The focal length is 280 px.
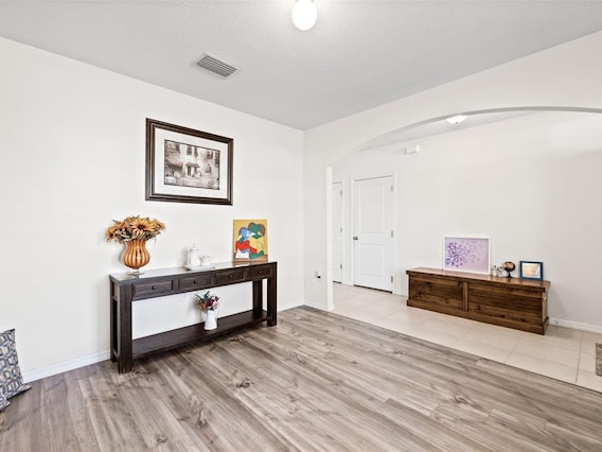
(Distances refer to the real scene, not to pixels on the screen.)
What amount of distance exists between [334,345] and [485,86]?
2.95 metres

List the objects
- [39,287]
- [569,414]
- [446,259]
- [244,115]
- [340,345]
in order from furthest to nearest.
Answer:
[446,259] > [244,115] > [340,345] > [39,287] > [569,414]

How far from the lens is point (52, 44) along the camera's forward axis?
2.33m

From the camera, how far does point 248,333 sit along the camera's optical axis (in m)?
3.33

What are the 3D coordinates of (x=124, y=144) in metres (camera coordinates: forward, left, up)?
(2.80, 1.72, 0.79)

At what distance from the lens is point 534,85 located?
243 cm

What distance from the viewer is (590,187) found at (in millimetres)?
3290

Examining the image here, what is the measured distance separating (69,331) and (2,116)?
182cm

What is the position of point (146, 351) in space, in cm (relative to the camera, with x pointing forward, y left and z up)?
(257, 138, -113)

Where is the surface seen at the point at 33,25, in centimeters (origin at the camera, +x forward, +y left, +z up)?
(212, 198, 148)

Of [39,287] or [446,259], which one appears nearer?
[39,287]

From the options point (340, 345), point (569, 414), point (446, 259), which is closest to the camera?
point (569, 414)

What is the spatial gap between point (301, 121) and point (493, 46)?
2381 millimetres

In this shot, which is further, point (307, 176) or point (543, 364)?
point (307, 176)

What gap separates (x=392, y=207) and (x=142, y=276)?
4.10 meters

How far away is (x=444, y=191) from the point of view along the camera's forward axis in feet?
14.8

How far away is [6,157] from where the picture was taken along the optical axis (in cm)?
224

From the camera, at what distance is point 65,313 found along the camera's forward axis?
249cm

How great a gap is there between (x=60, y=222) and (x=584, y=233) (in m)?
5.51

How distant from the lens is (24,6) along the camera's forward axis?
194cm

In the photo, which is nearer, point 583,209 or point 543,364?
point 543,364

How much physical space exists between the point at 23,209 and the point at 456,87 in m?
4.04

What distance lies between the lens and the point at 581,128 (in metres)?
3.37
